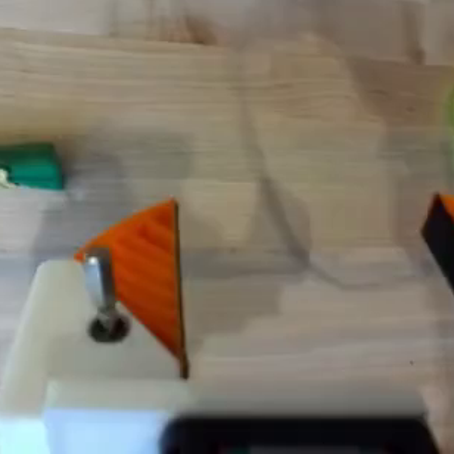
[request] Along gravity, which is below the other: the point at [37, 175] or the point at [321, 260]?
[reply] point at [321, 260]
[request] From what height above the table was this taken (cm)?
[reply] 35.3
